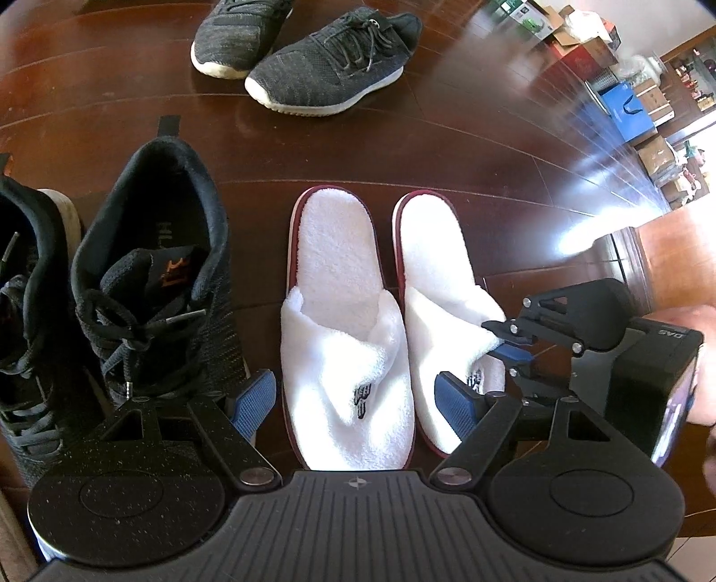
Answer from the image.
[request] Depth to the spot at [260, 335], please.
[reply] 25.7cm
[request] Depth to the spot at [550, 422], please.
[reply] 8.2cm
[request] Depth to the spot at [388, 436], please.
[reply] 25.4cm
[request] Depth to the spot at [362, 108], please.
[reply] 35.7cm
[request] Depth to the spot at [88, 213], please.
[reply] 19.5cm
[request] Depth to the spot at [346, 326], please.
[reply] 27.7cm
